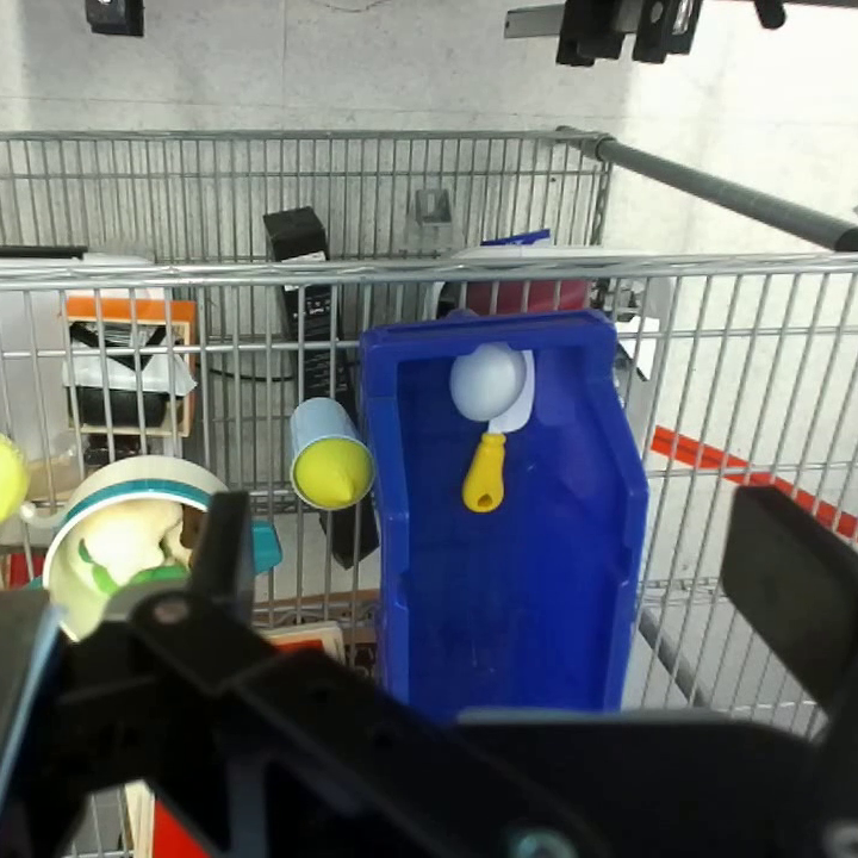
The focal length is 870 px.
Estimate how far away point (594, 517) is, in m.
0.509
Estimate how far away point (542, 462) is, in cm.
55.8
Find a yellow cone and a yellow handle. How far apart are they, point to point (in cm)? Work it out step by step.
Yellow cone: pixel (331, 464), depth ≈ 48.9 cm
Yellow handle: pixel (484, 476), depth ≈ 56.2 cm
Gap in the image plane ≈ 9.8 cm
Depth gap = 56.2 − 48.9 = 7.3 cm
Distance = √(gap in the image plane² + depth gap²) = √(9.8² + 7.3²) = 12.2 cm
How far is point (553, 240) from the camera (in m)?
1.233
